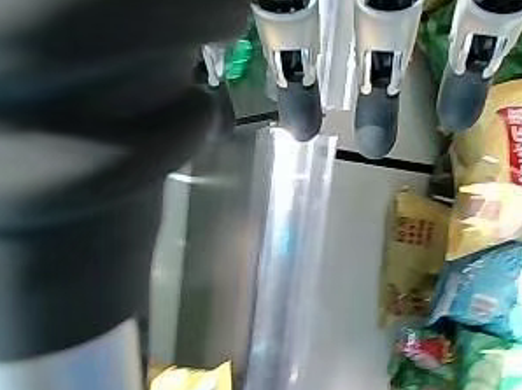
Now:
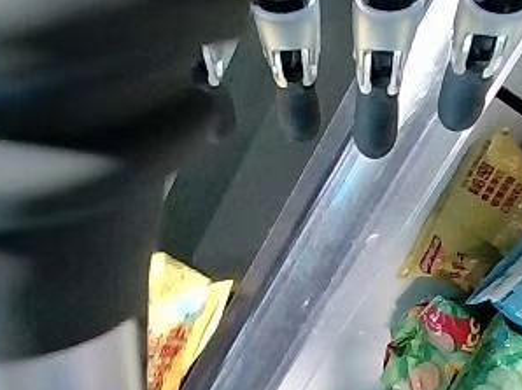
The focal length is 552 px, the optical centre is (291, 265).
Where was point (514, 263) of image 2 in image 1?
[446, 280]
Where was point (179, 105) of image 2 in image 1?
on the gripper
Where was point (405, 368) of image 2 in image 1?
out of view
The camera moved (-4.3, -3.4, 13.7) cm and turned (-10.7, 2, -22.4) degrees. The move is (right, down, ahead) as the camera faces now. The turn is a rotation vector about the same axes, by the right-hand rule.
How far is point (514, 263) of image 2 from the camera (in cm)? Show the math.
In image 1: (446, 280)
Lens distortion: small
Without the rotation = (446, 280) rotated by (10.7, -2, 22.4) degrees = (429, 233)
Disparity in x = 429 - 514 = -85 px
Pixels from centre = 429 - 291 = 138 px
Depth = (focal length * move right - pixels from centre * move ahead) / disparity = (552 * (-4.3) - 138 * 13.7) / (-85) = (-2373.6 - 1890.6) / (-85) = -4264.2 / (-85) = 50.2 cm
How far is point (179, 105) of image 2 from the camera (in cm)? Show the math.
In image 1: it moves with the camera, so can't triangulate
Depth by eye ≈ 6.2 cm
